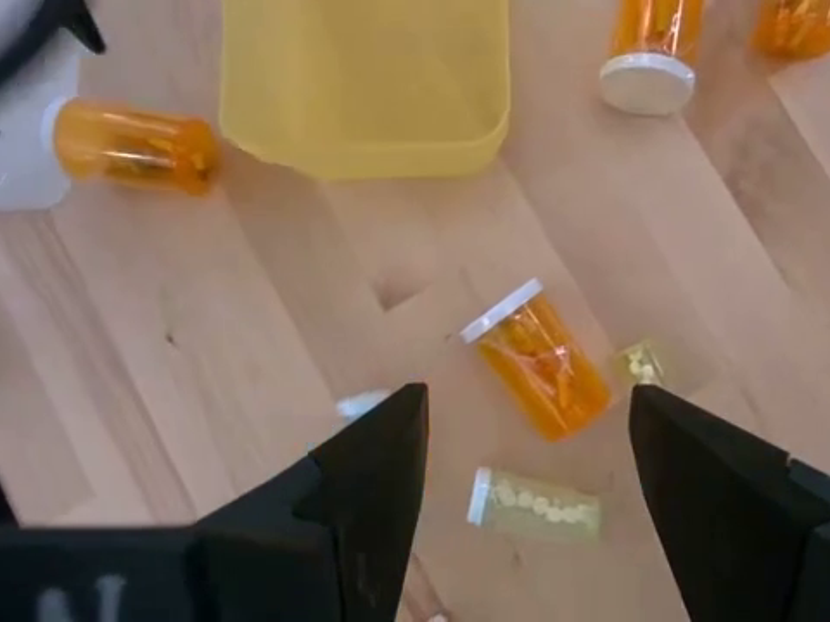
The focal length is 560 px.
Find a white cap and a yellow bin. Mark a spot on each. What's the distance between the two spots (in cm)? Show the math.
White cap: at (647, 80), depth ≈ 26.6 cm
Yellow bin: at (367, 94), depth ≈ 30.4 cm
Offset across the image ≈ 14.2 cm
Depth offset = 30.4 - 26.6 = 3.8 cm
Straight-line distance = sqrt(offset across the image^2 + depth offset^2) = sqrt(14.2^2 + 3.8^2) = 14.7 cm
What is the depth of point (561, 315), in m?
0.29
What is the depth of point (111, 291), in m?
0.31
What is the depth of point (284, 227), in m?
0.30
